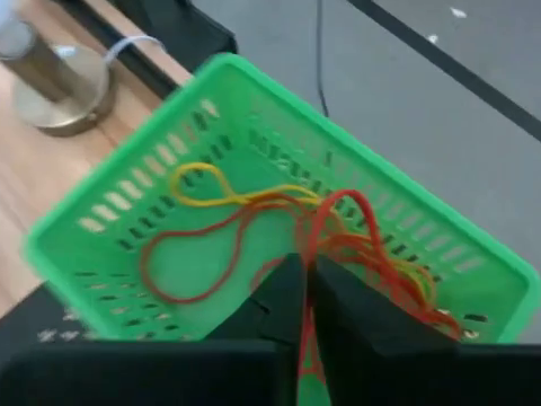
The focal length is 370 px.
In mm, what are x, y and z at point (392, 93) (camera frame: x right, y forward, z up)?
(454, 1343, 407)

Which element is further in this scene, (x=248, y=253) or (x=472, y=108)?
(x=472, y=108)

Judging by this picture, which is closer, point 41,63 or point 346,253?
point 346,253

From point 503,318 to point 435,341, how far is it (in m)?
0.087

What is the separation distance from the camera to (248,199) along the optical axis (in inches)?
7.41

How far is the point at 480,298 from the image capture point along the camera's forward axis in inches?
5.55

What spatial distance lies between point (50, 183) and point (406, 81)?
1.312 meters

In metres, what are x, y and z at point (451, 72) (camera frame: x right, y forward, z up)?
(0.686, 1.363, 0.493)

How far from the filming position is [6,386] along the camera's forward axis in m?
0.035

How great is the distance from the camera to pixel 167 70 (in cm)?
36.7

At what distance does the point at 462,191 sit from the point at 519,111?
40.4 cm

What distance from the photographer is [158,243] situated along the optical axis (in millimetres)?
186

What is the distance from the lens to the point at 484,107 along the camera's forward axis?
131.2 cm

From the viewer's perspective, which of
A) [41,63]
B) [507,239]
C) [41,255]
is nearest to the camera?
[41,255]

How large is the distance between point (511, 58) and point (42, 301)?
5.572ft

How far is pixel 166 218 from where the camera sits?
0.613 ft

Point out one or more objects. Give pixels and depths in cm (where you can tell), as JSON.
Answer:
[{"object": "red rubber band", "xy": [339, 214]}, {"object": "green basket", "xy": [99, 220], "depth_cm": 14.7}]

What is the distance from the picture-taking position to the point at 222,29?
0.846m
